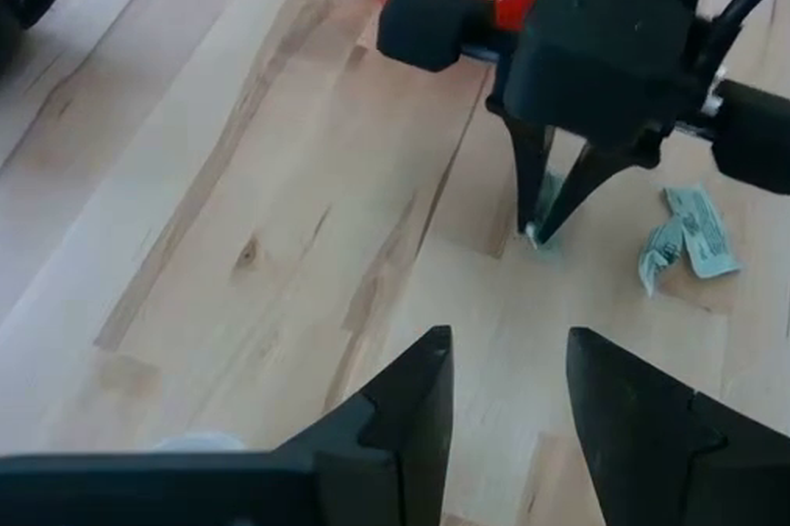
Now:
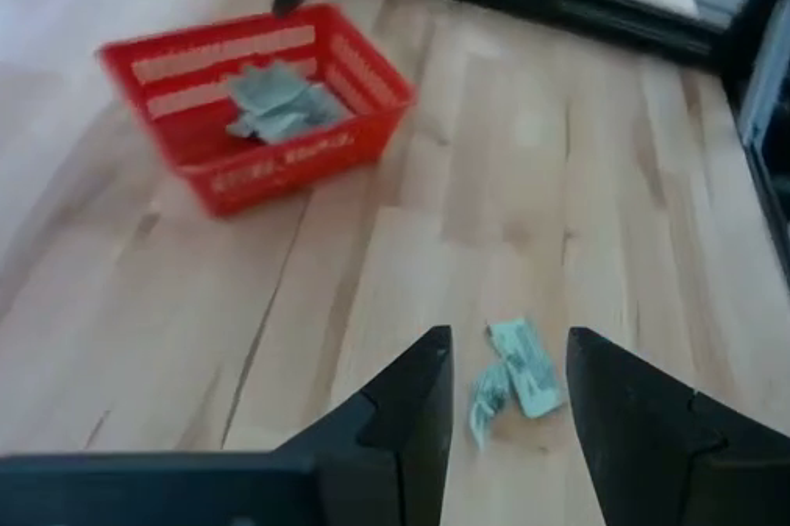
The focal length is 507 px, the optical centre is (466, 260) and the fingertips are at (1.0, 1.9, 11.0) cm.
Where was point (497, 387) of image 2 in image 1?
[670, 244]
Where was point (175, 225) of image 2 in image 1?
[378, 58]
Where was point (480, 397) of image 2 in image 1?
[652, 250]
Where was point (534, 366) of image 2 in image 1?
[709, 231]
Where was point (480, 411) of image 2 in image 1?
[652, 261]
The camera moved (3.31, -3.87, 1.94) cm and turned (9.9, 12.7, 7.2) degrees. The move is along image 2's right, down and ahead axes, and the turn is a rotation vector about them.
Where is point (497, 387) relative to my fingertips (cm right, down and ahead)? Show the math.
Match in image 1: (670, 244)
Lens distortion: small
Without the rotation = (670, 244) rotated by (-9.9, -12.7, -7.2) degrees = (551, 313)
Disparity in y = 313 - 387 = -74 px
Pixels from centre = 313 - 260 = 53 px
Depth = (focal length * move down - pixels from centre * move ahead) / disparity = (507 * (-3.87) - 53 * 1.94) / (-74) = (-1962.09 - 102.82) / (-74) = -2064.91 / (-74) = 27.9 cm
Right of the camera = (x - centre x) * depth / focal length = (497 - 466) * 27.9 / 507 = 1.7 cm
Down from the camera = (y - centre y) * depth / focal length = (387 - 260) * 27.9 / 507 = 7.0 cm
From the fingertips = (right, down, depth) - fingertips = (1.7, 7.0, 27.9) - (1.0, 1.9, 11.0) = (0.7, 5.1, 16.9) cm
Between the fingers? no
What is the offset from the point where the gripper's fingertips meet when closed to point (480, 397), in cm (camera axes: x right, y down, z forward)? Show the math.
Match in image 1: (652, 250)
Lens distortion: small
Without the rotation = (652, 250) rotated by (-9.9, -12.7, -7.2) degrees = (536, 321)
Disparity in y = 321 - 397 = -76 px
Pixels from centre = 321 - 260 = 61 px
Depth = (focal length * move down - pixels from centre * move ahead) / disparity = (507 * (-3.87) - 61 * 1.94) / (-76) = (-1962.09 - 118.34) / (-76) = -2080.43 / (-76) = 27.4 cm
Right of the camera = (x - centre x) * depth / focal length = (480 - 466) * 27.4 / 507 = 0.8 cm
Down from the camera = (y - centre y) * depth / focal length = (397 - 260) * 27.4 / 507 = 7.4 cm
From the fingertips = (right, down, depth) - fingertips = (0.8, 7.4, 27.4) - (1.0, 1.9, 11.0) = (-0.2, 5.5, 16.4) cm
Between the fingers? no
